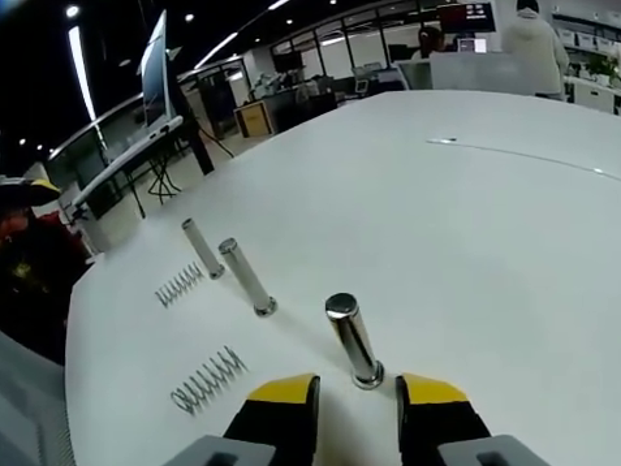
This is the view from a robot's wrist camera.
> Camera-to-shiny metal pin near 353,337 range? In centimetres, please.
9.9
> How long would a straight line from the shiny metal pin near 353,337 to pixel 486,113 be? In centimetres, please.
58.3
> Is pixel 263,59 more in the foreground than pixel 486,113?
no
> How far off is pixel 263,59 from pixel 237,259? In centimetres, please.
668.7
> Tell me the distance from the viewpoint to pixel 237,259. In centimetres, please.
16.0
